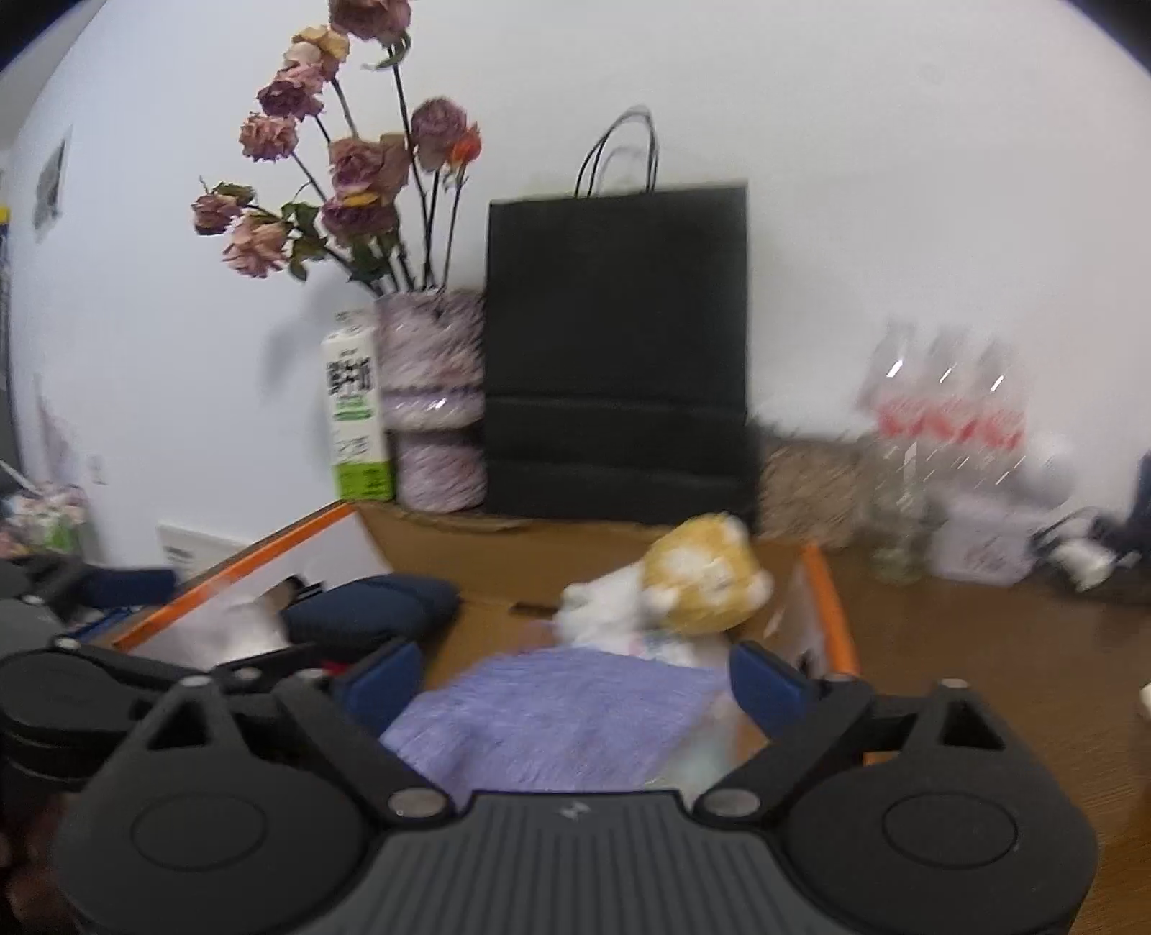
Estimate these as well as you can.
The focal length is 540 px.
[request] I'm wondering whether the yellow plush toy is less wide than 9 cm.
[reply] yes
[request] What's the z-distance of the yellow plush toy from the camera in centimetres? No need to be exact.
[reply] approximately 23 cm
